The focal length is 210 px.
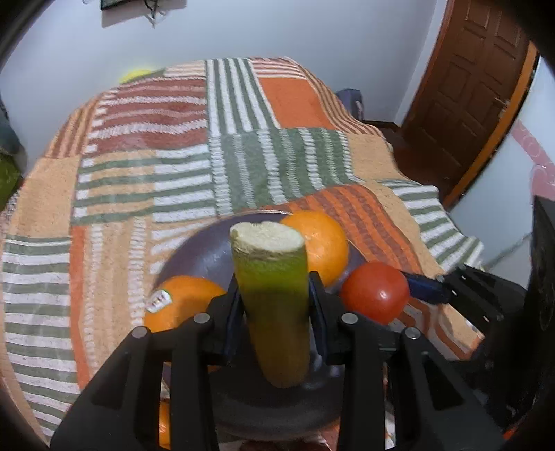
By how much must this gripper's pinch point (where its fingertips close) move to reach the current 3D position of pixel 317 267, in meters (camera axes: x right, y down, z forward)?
(0.027, -0.005, 0.012)

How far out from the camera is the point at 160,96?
0.884 ft

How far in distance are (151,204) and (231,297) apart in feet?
0.644

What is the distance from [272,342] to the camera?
0.293 ft

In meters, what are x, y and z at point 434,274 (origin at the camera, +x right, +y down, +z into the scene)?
(0.179, 0.058, 0.192)

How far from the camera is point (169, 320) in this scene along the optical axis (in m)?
0.100

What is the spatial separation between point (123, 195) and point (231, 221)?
15.6 centimetres

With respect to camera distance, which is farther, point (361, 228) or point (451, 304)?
point (361, 228)

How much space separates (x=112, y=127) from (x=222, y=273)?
27.3 centimetres

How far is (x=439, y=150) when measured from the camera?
138.5 centimetres

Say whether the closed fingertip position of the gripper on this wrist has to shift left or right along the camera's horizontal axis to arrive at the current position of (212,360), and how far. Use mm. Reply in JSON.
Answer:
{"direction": "left", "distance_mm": 24}

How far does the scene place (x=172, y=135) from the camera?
0.863ft

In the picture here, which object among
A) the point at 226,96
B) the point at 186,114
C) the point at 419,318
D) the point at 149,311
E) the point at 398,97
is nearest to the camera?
the point at 149,311

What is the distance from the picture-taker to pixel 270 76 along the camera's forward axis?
375 mm

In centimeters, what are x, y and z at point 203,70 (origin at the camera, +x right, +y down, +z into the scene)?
(-15.3, -31.5, 33.4)

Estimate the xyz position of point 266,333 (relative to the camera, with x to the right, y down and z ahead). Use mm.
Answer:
(-5, 50, 88)

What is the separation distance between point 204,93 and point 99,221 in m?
0.273

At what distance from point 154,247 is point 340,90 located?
1.394 meters

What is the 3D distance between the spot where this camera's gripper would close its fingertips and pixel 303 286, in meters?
0.044

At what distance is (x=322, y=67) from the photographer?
1.063 metres

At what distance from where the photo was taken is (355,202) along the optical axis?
241 millimetres

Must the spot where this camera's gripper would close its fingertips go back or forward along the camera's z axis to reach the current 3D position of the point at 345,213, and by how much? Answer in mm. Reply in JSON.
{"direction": "forward", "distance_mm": 100}

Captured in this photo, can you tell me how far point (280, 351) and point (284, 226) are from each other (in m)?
0.062

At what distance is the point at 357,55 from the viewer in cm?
103.4

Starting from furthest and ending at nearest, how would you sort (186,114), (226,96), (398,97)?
(398,97) > (226,96) > (186,114)

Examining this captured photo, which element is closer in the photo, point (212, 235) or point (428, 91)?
point (212, 235)
